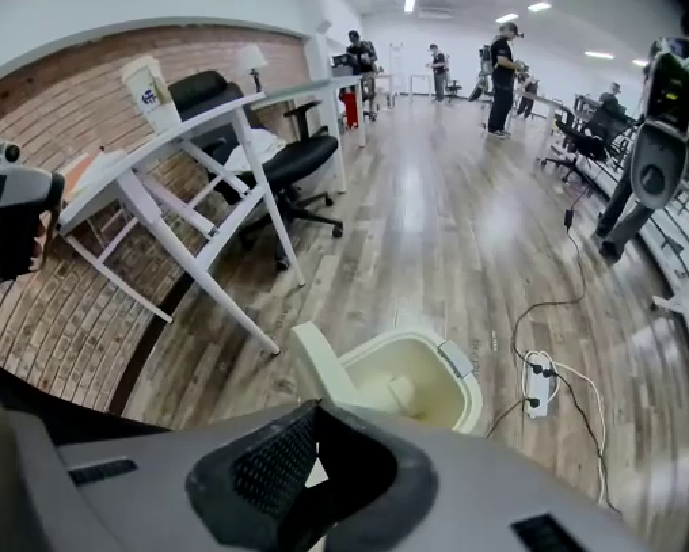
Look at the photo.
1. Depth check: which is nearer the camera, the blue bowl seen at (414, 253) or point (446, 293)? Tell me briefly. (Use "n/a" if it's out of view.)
n/a
2. Determine whether point (265, 235) is positioned at a distance of less than 1700 mm from the camera.
yes
3. Say how far point (334, 345) is from point (385, 398). Report lengths in mm. Tell me briefly.
Looks like 278 mm.
